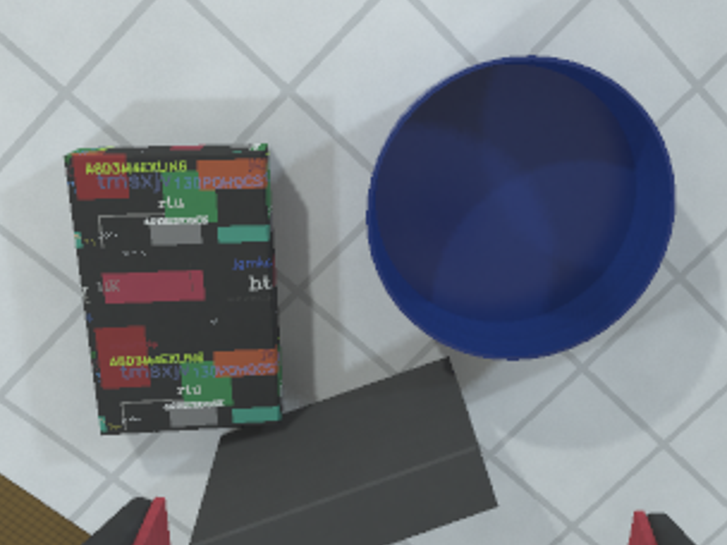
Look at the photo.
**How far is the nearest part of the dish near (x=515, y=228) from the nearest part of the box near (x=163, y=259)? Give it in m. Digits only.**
0.030

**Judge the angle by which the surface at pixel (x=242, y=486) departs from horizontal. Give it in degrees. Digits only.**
90

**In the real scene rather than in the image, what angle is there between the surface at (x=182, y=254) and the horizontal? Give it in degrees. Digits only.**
0

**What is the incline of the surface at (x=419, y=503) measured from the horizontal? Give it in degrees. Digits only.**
0

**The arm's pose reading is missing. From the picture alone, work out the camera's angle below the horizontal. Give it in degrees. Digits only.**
71

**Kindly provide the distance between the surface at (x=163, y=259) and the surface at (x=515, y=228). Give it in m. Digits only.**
0.107

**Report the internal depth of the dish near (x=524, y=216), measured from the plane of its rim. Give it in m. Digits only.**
0.021

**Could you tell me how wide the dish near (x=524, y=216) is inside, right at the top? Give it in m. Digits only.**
0.087

